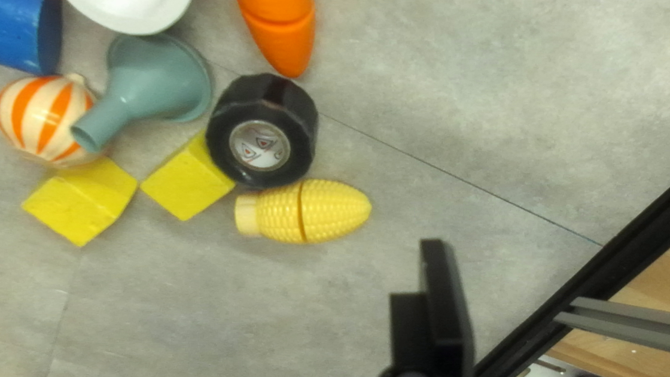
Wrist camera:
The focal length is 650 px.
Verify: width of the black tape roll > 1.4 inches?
yes
